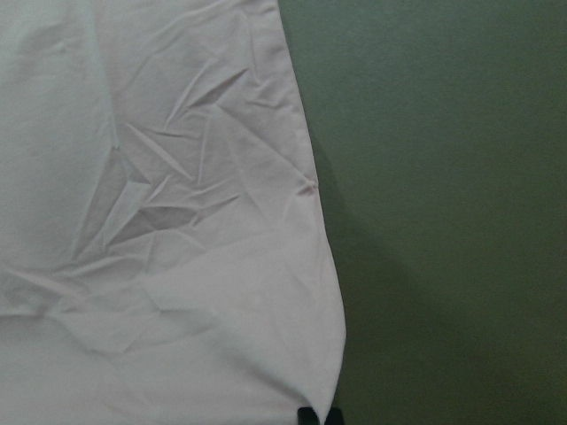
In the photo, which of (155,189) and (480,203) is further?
(155,189)

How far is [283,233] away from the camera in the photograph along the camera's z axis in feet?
0.737

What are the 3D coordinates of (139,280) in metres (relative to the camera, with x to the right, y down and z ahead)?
(-0.083, 0.040, 0.235)

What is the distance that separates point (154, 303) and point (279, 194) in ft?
0.307

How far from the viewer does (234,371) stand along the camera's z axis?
0.680 feet

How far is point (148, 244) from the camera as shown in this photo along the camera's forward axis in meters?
0.235

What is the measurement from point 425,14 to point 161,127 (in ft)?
0.520

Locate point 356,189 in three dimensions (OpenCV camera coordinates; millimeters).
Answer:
(39, -11, 222)

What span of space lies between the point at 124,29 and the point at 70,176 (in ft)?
0.303

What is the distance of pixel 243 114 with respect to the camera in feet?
0.748

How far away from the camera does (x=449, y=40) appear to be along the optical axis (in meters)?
0.219

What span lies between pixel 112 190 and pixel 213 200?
0.199ft

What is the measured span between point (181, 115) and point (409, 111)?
0.127m

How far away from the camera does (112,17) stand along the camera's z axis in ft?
0.795

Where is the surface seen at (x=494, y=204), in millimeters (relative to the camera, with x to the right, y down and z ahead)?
(109, -4, 212)

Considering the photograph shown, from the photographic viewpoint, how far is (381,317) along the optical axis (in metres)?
0.217

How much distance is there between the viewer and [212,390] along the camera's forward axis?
0.210 meters

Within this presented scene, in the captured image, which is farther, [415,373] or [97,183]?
[97,183]

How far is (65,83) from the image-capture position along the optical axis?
0.802ft

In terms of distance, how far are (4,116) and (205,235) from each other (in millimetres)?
145
